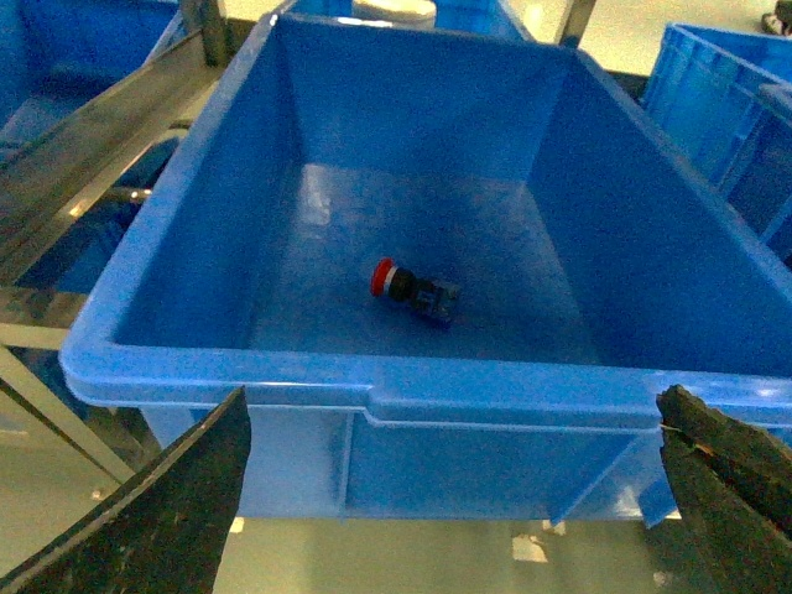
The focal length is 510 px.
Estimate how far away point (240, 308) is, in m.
0.41
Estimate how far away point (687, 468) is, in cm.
9.2
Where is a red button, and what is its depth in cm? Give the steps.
Position in the image: (415, 291)
Endpoints: (372, 274), (455, 309)
Size in the image = √((455 - 372)² + (309 - 274)²) = 90 px
Actual size ≈ 7.9 cm
Depth = focal length · actual size / size in the image = 510 · 7.9 / 90 = 44.8 cm
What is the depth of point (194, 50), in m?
0.87
